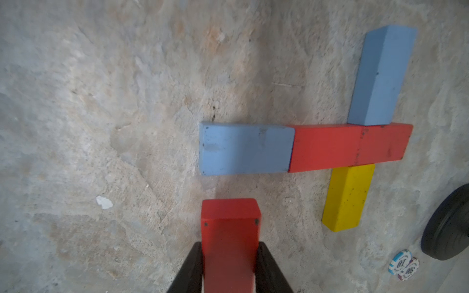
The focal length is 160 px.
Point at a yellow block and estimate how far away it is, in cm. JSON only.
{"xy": [350, 179], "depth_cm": 13.9}
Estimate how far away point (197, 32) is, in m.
0.091
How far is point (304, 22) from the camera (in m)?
0.107
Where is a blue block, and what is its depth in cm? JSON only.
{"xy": [388, 45], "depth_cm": 11.1}
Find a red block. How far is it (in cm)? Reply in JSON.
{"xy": [240, 239], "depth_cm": 7.9}
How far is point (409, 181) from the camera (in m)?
0.190
